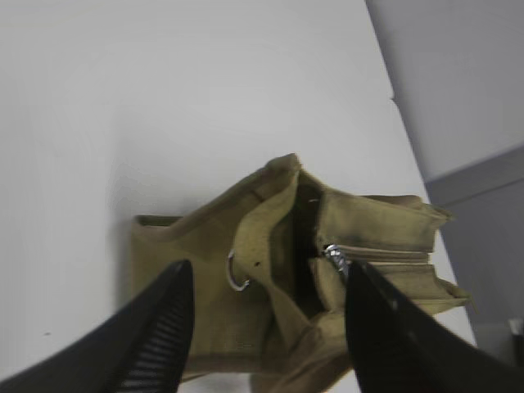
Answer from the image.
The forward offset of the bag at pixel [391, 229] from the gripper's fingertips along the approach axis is 19 centimeters.
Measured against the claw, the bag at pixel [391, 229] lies right.
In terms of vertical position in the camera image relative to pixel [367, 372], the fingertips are further up.
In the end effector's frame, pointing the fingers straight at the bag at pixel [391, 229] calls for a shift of 10 centimeters right and 8 centimeters down.
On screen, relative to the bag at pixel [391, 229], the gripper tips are lower.
